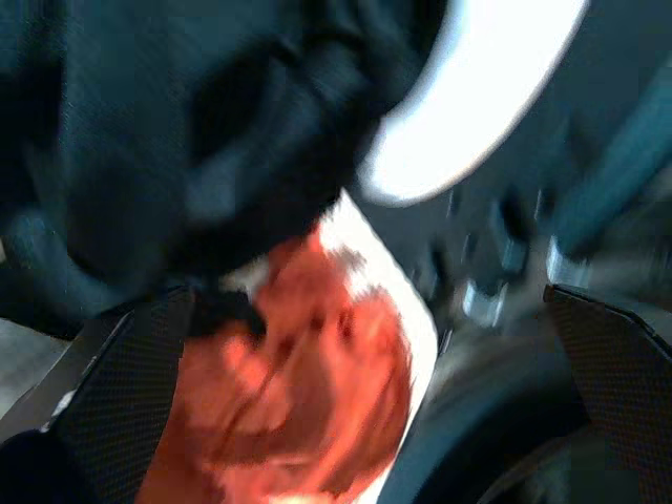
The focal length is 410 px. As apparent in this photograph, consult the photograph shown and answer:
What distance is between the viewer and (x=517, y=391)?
0.225 meters

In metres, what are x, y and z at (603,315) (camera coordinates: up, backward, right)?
(-0.014, -0.089, 0.059)

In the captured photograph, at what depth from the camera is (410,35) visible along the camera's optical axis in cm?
24.8

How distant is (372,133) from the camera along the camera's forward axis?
285 millimetres

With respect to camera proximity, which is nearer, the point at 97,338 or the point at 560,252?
the point at 97,338

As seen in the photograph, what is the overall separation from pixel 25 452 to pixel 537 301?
0.801ft

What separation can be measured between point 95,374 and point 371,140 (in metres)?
0.253

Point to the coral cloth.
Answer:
(306,399)

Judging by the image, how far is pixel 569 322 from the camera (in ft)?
0.335

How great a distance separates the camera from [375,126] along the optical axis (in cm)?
28.2

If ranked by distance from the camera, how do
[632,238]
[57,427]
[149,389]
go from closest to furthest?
[57,427] → [149,389] → [632,238]

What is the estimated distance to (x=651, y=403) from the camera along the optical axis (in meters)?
0.077

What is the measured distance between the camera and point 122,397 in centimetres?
7.2

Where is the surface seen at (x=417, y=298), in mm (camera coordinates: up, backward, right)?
(-33, -283, 57)

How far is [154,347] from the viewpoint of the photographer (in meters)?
0.084

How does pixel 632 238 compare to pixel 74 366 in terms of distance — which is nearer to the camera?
pixel 74 366

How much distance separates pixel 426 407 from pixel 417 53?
230 millimetres

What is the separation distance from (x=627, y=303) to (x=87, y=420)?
0.104 m
